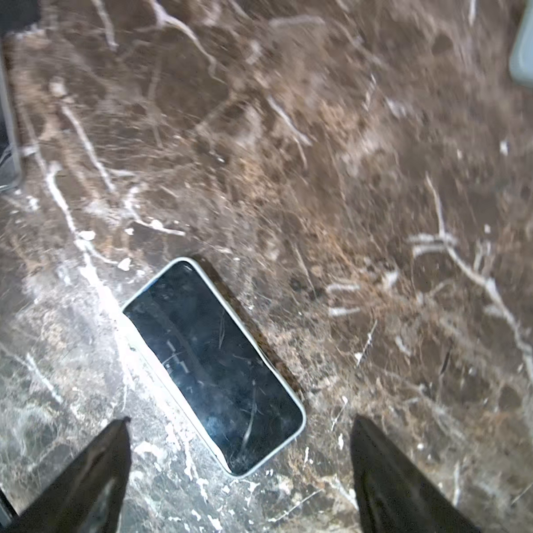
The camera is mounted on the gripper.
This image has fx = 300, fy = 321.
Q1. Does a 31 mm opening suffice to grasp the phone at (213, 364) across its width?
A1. No

